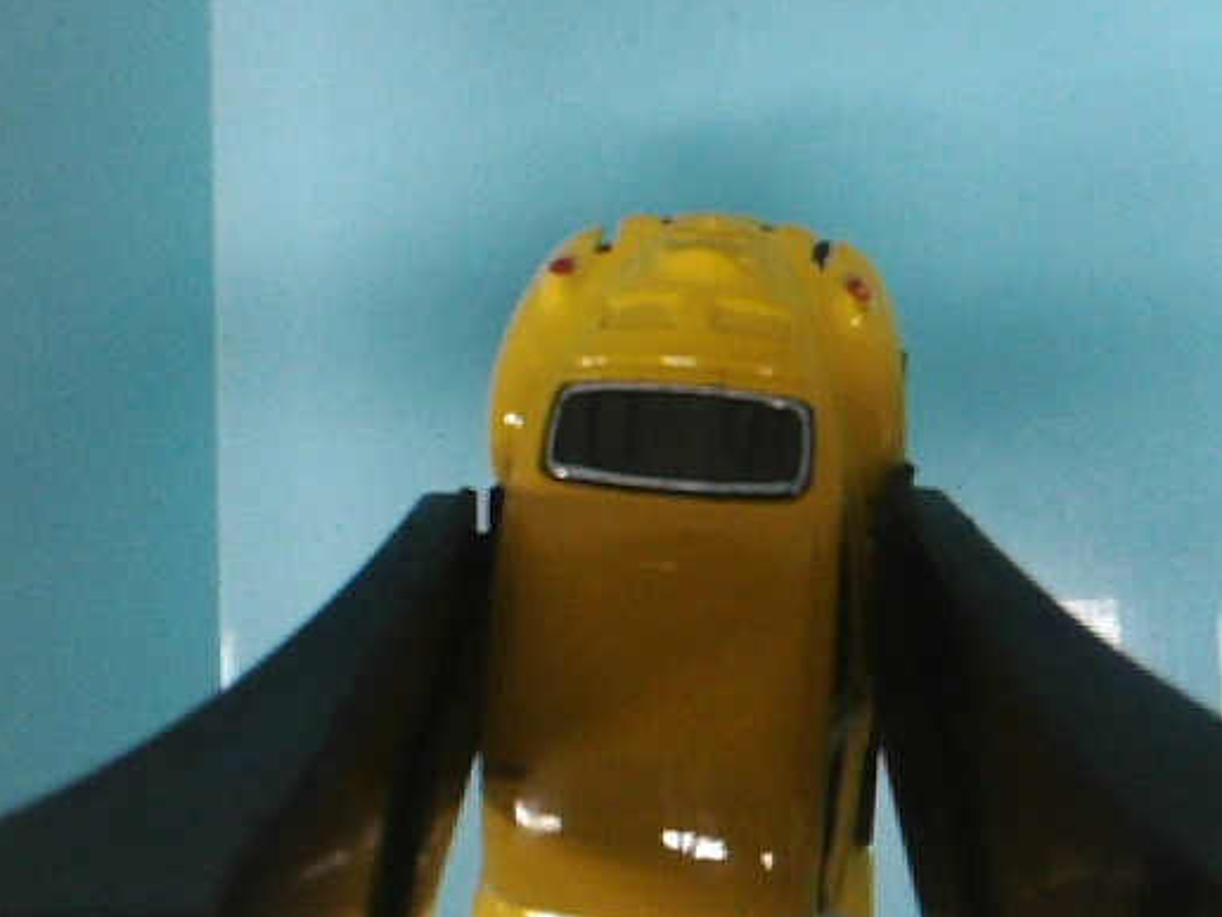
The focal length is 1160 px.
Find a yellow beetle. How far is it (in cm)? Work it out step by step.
Pixel: (702, 382)
Edge pixels: (498, 565), (864, 577)
Apparent size = sqrt((864 - 498)^2 + (577 - 565)^2) = 366 px
Physical size ≈ 3.7 cm
Depth = focal length * physical size / apparent size = 1160 * 3.7 / 366 = 11.7 cm
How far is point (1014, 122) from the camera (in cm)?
22.6
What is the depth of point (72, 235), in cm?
19.2
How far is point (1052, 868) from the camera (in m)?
0.074
